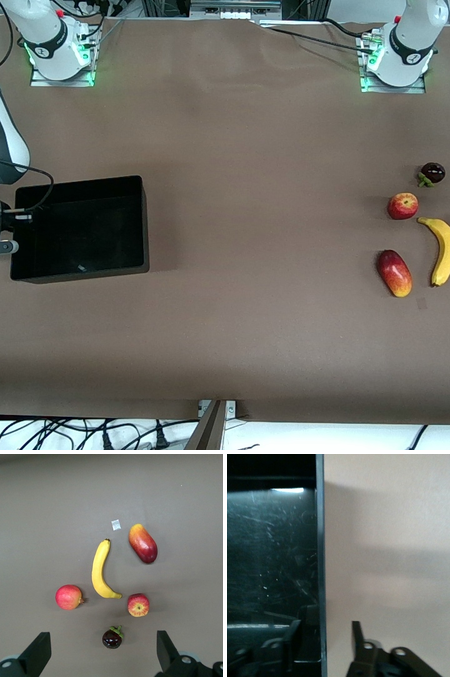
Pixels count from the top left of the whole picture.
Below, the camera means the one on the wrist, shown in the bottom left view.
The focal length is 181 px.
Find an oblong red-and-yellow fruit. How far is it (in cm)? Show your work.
Location: (142, 543)
Edges: (131, 528), (154, 559)
Apparent size = sqrt((154 - 131)^2 + (559 - 528)^2) = 39 px
Actual size ≈ 11.5 cm
Distance from the camera = focal length * actual size / apparent size = 181 * 11.5 / 39 = 53.4 cm
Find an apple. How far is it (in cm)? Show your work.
Location: (139, 604)
Edges: (138, 593), (138, 616)
Apparent size = 616 - 593 = 23 px
Actual size ≈ 6.8 cm
Distance from the camera = focal length * actual size / apparent size = 181 * 6.8 / 23 = 53.5 cm
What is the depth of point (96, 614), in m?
0.595
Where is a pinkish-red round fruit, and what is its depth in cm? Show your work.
Location: (69, 596)
Edges: (56, 603), (80, 591)
Apparent size = sqrt((80 - 56)^2 + (603 - 591)^2) = 27 px
Actual size ≈ 7.9 cm
Distance from the camera = focal length * actual size / apparent size = 181 * 7.9 / 27 = 53.0 cm
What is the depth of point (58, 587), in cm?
59.5
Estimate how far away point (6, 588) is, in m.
0.607
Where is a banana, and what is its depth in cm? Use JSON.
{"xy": [100, 570], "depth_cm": 54.8}
